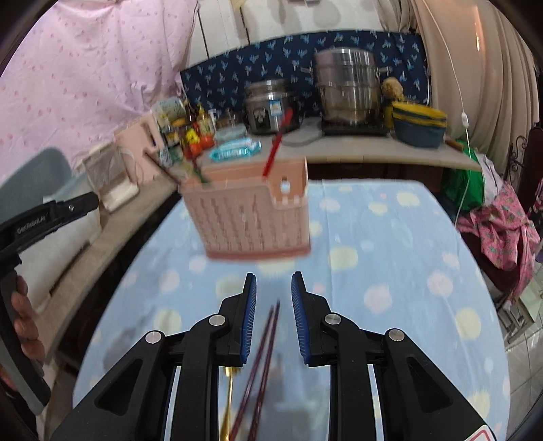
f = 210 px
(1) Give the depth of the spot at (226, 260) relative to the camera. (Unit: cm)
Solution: 35.9 cm.
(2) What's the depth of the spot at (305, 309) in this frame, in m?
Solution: 0.087 m.
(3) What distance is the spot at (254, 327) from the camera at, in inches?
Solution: 10.0 in.
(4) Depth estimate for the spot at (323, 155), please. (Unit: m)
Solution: 0.623 m.
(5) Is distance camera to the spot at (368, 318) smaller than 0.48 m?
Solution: Yep.
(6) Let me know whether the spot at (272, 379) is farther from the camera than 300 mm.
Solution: Nope.
